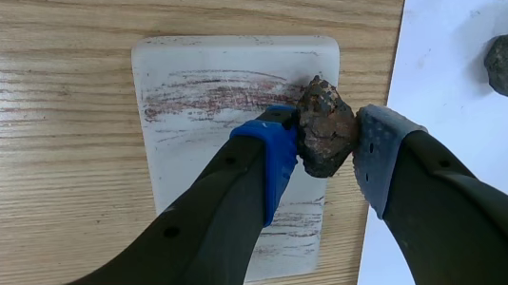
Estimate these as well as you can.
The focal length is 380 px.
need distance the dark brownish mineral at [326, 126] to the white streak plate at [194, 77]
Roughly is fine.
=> It's about 5 cm.
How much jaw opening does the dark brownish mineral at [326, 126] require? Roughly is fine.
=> I'd say 2 cm.
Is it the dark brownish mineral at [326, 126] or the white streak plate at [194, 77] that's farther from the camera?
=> The dark brownish mineral is the farther one.
